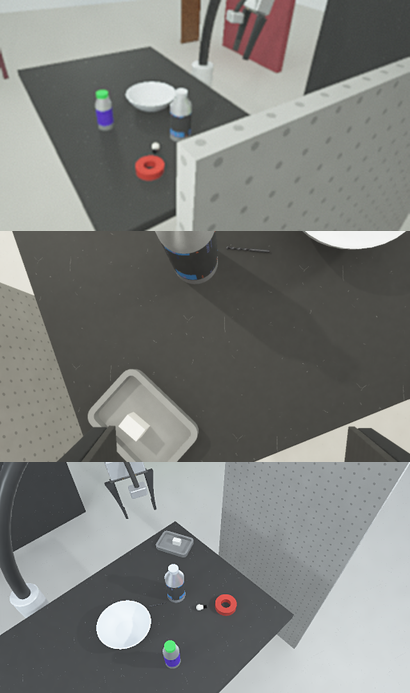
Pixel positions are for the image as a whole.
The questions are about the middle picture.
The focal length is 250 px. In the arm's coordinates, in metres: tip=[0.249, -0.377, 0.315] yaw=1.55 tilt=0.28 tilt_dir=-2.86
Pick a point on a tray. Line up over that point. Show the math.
Tray: pixel (152, 409)
Where the gripper would land: (226, 390)
Offset right in the picture ≈ -0.095 m
Offset up in the picture ≈ -0.024 m
Picture right, in the arm's axes = (cos(yaw), sin(yaw)) = (cos(1.55), sin(1.55)) = (0.021, 1.000)
Picture up, in the arm's axes = (-sin(yaw), cos(yaw)) = (-1.000, 0.021)
Move = offset right · picture right + offset up · picture up = -0.095 · (0.021, 1.000) + (-0.024) · (-1.000, 0.021) = (0.022, -0.096) m
Goal = tip + move = (0.249, -0.377) + (0.022, -0.096) = (0.271, -0.473) m
Length of the move = √(0.022² + (-0.096)²) = 0.098 m
Lined up before moving (within 0.02 m)? 0.098 ≥ 0.02, so no
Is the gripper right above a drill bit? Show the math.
Drill bit: pixel (250, 249)
Where the gripper would land: (226, 390)
Offset right in the picture ≈ 0.031 m
Offset up in the picture ≈ 0.182 m
Picture right, in the arm's axes = (cos(yaw), sin(yaw)) = (cos(1.55), sin(1.55)) = (0.021, 1.000)
Picture up, in the arm's axes = (-sin(yaw), cos(yaw)) = (-1.000, 0.021)
Move = offset right · picture right + offset up · picture up = 0.031 · (0.021, 1.000) + 0.182 · (-1.000, 0.021) = (-0.181, 0.035) m
Goal = tip + move = (0.249, -0.377) + (-0.181, 0.035) = (0.068, -0.342) m
Length of the move = √((-0.181)² + 0.035²) = 0.184 m
Lined up (within 0.02 m)? 0.184 ≥ 0.02, so no
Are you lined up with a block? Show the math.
Block: pixel (134, 426)
Where the gripper would land: (226, 390)
Offset right in the picture ≈ -0.110 m
Offset up in the picture ≈ -0.041 m
Picture right, in the arm's axes = (cos(yaw), sin(yaw)) = (cos(1.55), sin(1.55)) = (0.021, 1.000)
Picture up, in the arm's axes = (-sin(yaw), cos(yaw)) = (-1.000, 0.021)
Move = offset right · picture right + offset up · picture up = -0.110 · (0.021, 1.000) + (-0.041) · (-1.000, 0.021) = (0.039, -0.111) m
Goal = tip + move = (0.249, -0.377) + (0.039, -0.111) = (0.288, -0.488) m
Length of the move = √(0.039² + (-0.111)²) = 0.118 m
Lined up (within 0.02 m)? 0.118 ≥ 0.02, so no
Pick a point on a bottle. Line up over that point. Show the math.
Bottle: pixel (191, 253)
Where the gripper would land: (226, 390)
Offset right in the picture ≈ -0.035 m
Offset up in the picture ≈ 0.139 m
Picture right, in the arm's axes = (cos(yaw), sin(yaw)) = (cos(1.55), sin(1.55)) = (0.021, 1.000)
Picture up, in the arm's axes = (-sin(yaw), cos(yaw)) = (-1.000, 0.021)
Move = offset right · picture right + offset up · picture up = -0.035 · (0.021, 1.000) + 0.139 · (-1.000, 0.021) = (-0.140, -0.032) m
Goal = tip + move = (0.249, -0.377) + (-0.140, -0.032) = (0.109, -0.409) m
Length of the move = √((-0.140)² + (-0.032)²) = 0.144 m
Lined up before moving (within 0.02 m)? 0.144 ≥ 0.02, so no
